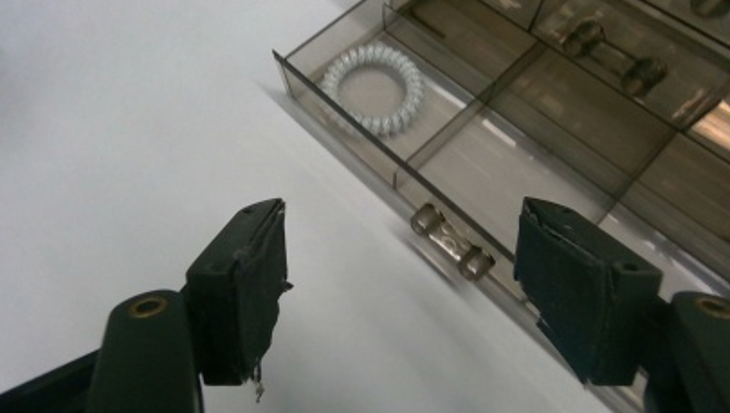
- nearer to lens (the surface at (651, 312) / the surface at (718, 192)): The surface at (651, 312)
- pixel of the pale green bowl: Can't see any pale green bowl
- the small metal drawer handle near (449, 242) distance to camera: 15 centimeters
